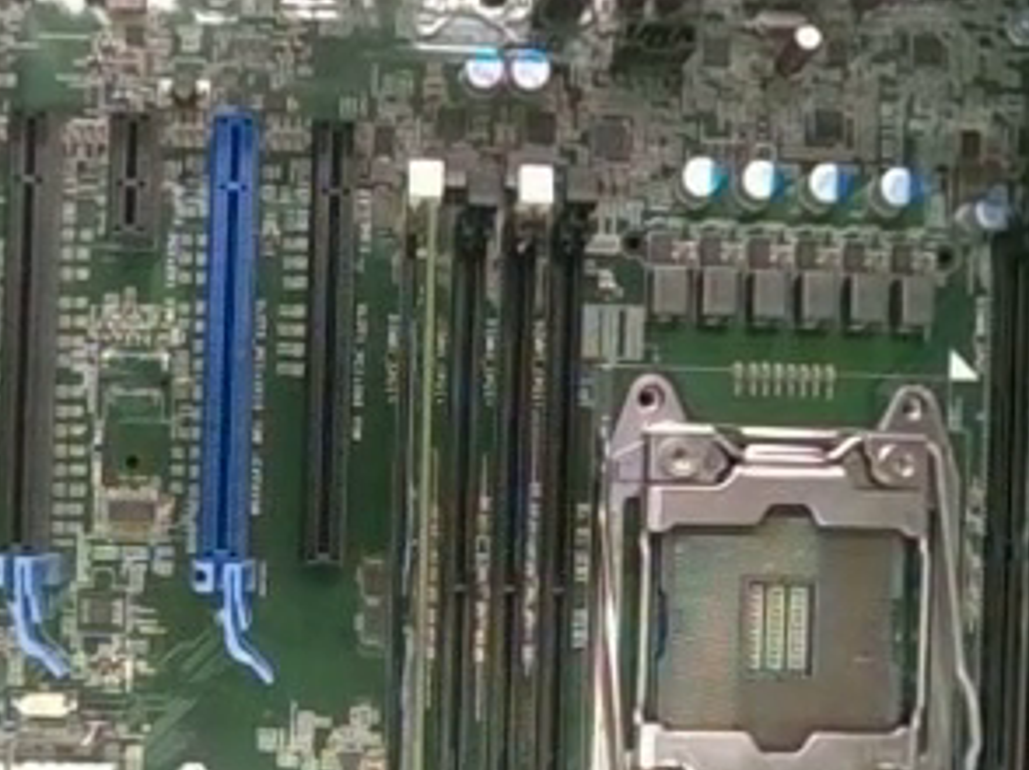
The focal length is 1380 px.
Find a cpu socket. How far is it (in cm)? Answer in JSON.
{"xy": [785, 687], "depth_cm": 29.3}
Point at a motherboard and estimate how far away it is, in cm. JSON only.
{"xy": [435, 456], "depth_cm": 29.2}
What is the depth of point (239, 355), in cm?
28.8
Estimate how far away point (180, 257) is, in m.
0.292
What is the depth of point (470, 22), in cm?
29.4
